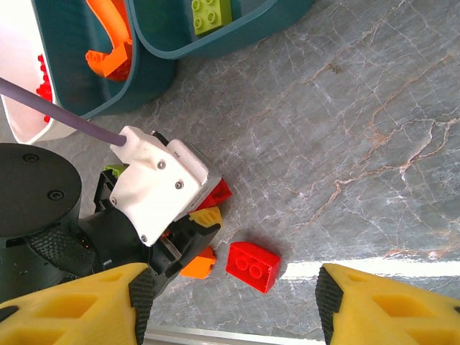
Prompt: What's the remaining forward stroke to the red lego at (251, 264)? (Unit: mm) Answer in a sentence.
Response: To be level with the red lego at (251, 264), the gripper must still advance 132 millimetres.

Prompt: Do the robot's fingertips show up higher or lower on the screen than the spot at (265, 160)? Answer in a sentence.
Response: In the image, the robot's fingertips appear lower than the spot at (265, 160).

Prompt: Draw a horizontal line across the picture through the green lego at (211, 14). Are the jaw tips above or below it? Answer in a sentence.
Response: The jaw tips appear below the green lego at (211, 14) in the picture.

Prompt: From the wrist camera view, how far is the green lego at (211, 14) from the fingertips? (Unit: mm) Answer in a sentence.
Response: The green lego at (211, 14) lies roughly 234 millimetres from the fingertips.

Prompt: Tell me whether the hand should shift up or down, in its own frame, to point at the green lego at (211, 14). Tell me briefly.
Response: The gripper should go up.

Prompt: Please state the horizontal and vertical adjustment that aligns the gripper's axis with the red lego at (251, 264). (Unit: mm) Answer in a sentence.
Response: Move the gripper 18 millimetres to the right and 124 millimetres down.

